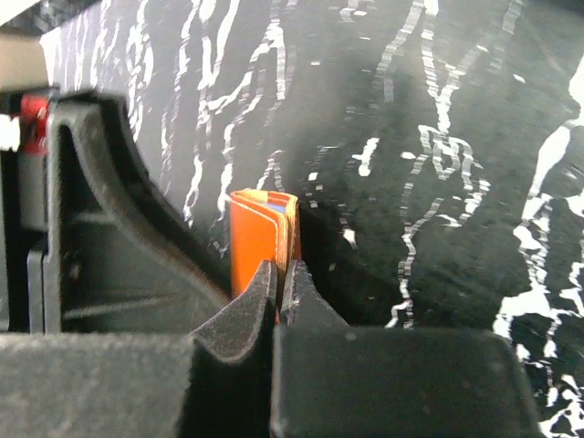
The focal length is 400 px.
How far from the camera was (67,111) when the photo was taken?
130mm

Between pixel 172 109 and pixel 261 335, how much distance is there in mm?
243

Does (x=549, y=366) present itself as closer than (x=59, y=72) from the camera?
Yes

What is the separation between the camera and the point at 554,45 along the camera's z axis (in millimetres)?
115

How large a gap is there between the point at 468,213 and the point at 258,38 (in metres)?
0.148

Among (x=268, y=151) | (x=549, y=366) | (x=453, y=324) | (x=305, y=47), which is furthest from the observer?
(x=268, y=151)

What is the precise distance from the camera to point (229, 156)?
0.237m

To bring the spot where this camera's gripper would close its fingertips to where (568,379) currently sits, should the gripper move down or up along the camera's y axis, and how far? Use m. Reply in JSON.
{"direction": "down", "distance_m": 0.029}

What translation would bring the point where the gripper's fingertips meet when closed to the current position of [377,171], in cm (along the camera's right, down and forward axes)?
(3.8, -3.9, 1.2)

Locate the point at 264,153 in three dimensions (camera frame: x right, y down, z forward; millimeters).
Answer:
(-15, -35, 213)

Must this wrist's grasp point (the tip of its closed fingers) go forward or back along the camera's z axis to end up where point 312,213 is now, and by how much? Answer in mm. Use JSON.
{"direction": "forward", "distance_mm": 39}

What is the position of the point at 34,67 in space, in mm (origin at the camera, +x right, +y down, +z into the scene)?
(-95, -56, 148)

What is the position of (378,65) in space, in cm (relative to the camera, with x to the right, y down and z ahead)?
(3.5, -6.3, 16.0)

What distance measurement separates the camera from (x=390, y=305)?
0.158 meters

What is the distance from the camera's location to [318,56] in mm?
183

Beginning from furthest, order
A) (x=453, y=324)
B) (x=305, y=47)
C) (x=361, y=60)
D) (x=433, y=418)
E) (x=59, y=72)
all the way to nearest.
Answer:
1. (x=59, y=72)
2. (x=305, y=47)
3. (x=361, y=60)
4. (x=453, y=324)
5. (x=433, y=418)

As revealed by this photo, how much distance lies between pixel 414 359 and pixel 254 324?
2.26 inches

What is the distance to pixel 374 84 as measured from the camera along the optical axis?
161 mm

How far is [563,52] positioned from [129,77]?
0.324 meters

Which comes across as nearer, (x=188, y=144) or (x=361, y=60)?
(x=361, y=60)

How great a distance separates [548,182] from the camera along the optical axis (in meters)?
0.117

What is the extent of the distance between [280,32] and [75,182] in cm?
12.4

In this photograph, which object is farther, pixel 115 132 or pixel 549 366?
pixel 115 132

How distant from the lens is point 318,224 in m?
0.186

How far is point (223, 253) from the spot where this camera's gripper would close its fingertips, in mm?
102

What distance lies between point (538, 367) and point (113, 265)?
157mm

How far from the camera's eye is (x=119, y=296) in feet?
0.542
